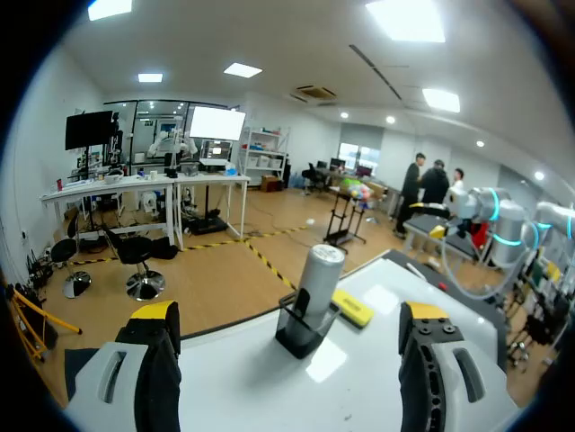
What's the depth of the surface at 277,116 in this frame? ~4552 mm
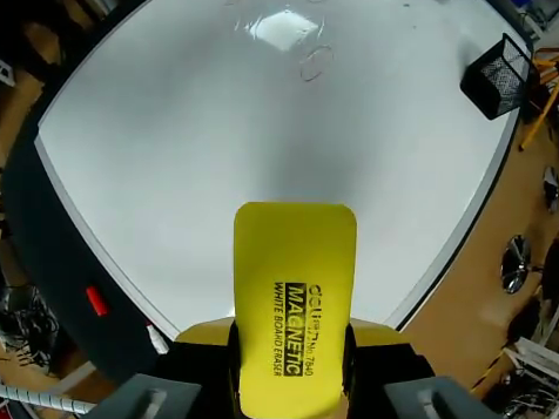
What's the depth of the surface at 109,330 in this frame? ~242 mm
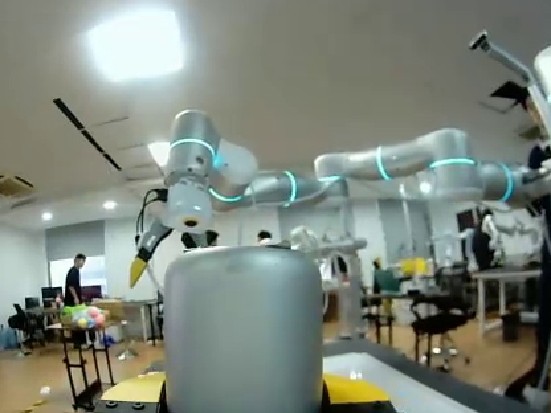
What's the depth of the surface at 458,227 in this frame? ~4968 mm
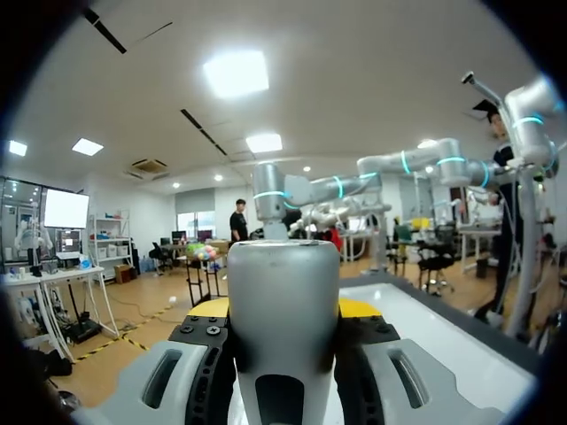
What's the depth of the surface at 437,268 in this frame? ~1761 mm
